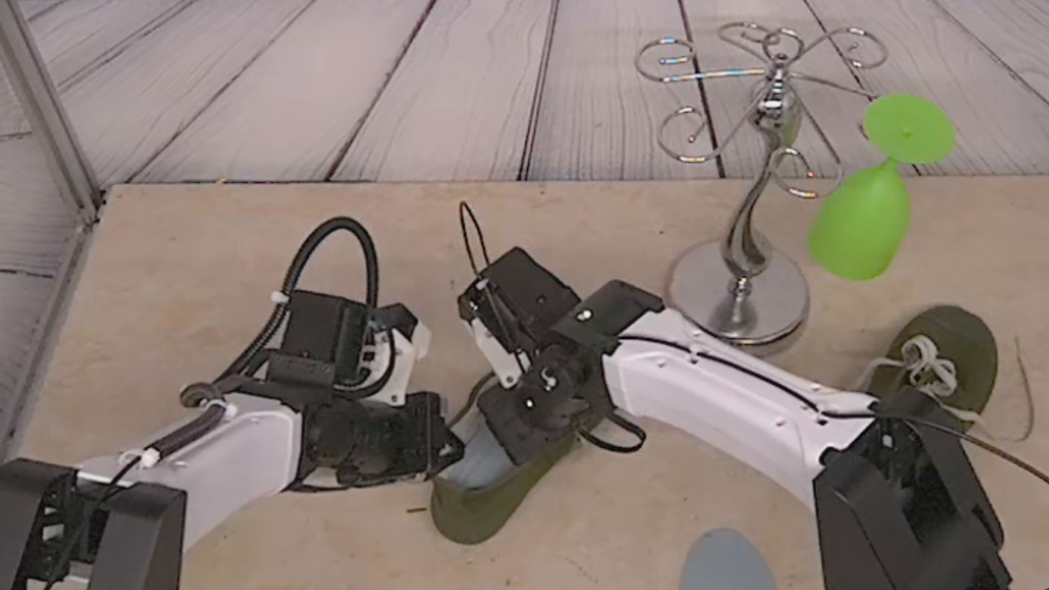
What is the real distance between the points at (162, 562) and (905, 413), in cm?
39.7
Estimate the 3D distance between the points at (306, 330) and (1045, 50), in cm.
83.0
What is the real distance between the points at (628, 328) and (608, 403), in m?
0.055
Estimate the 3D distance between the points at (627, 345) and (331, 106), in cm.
60.9
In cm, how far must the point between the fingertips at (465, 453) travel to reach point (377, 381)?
13.6
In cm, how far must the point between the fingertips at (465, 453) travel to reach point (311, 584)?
17.4
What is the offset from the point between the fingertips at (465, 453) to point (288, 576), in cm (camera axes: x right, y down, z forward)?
-15.5, 10.7, -0.4
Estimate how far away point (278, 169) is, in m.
1.267
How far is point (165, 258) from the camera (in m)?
1.190
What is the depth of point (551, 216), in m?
1.225
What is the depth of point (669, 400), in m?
0.688
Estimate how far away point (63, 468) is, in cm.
52.5
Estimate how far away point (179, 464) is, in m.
0.569
